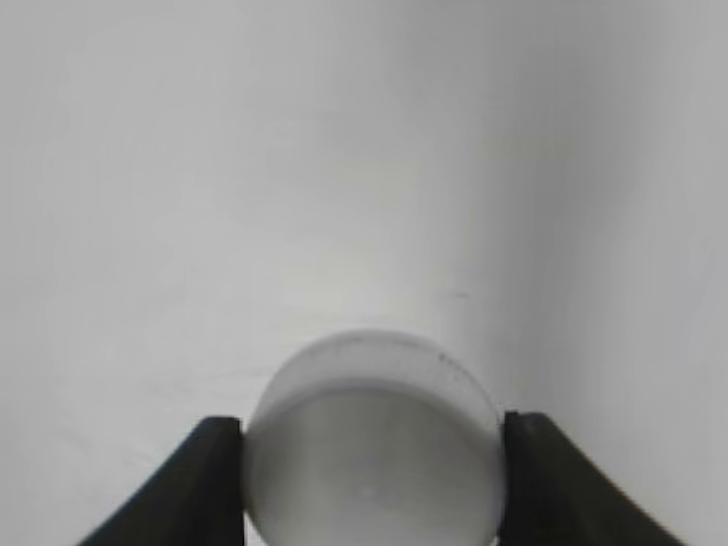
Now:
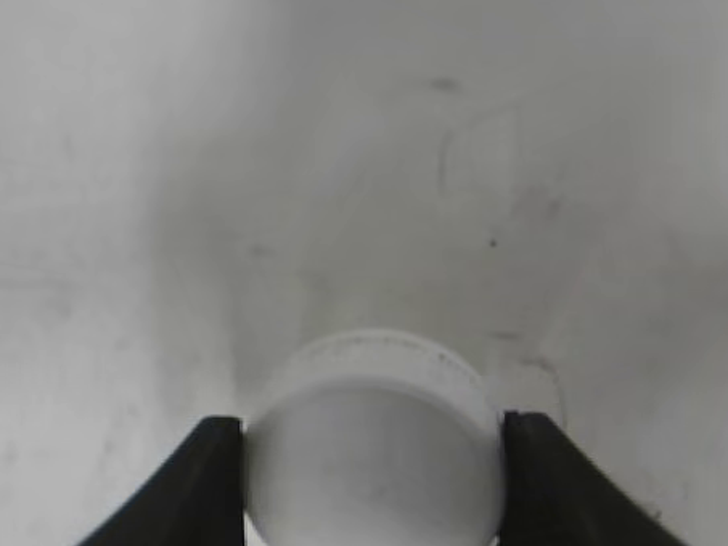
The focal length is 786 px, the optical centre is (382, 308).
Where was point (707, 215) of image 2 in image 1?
[586, 359]
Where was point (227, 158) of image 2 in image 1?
[390, 328]
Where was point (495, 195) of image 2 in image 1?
[498, 346]
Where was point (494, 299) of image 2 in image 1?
[497, 390]
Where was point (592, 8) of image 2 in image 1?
[536, 277]
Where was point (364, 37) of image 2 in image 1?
[447, 285]
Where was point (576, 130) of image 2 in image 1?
[531, 322]
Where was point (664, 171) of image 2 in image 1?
[567, 340]
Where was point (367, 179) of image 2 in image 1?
[445, 338]
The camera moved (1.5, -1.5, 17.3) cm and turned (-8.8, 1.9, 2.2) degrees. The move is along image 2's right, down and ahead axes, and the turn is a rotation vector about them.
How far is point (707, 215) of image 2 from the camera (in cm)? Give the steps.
In image 1: (586, 359)
Lens distortion: small
Corrected for the turn = (586, 359) rotated by (8.8, -1.9, -2.2) degrees = (558, 231)
Parallax in x = 558 - 707 = -149 px
Pixels from centre = 558 - 382 = 176 px
Depth = (focal length × move right - pixels from centre × move ahead) / parallax = (786 × 1.5 - 176 × 17.3) / (-149) = (1179 - 3044.8) / (-149) = -1865.8 / (-149) = 12.5 cm
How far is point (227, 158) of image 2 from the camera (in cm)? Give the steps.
In image 1: (390, 328)
Lens distortion: small
Corrected for the turn = (390, 328) rotated by (8.8, -1.9, -2.2) degrees = (362, 207)
Parallax in x = 362 - 227 = 135 px
Pixels from centre = 362 - 382 = -20 px
Depth = (focal length × move right - pixels from centre × move ahead) / parallax = (786 × 1.5 - (-20) × 17.3) / 135 = (1179 - (-346)) / 135 = 1525 / 135 = 11.3 cm
